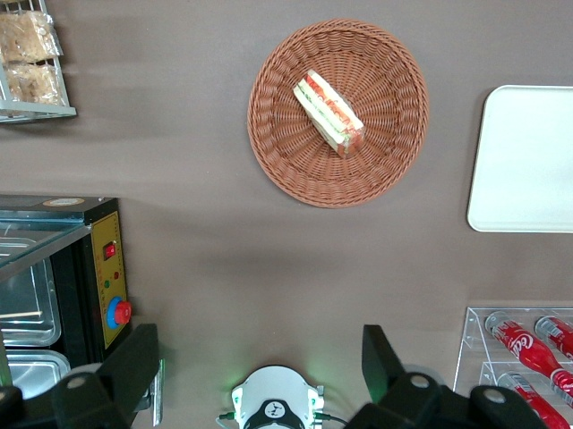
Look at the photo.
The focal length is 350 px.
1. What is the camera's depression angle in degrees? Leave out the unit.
75
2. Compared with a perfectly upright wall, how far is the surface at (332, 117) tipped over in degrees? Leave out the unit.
47
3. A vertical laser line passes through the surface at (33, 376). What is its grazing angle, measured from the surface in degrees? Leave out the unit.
88
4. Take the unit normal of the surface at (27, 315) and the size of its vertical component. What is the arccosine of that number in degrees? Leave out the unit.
2
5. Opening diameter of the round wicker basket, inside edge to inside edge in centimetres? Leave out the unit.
27.4
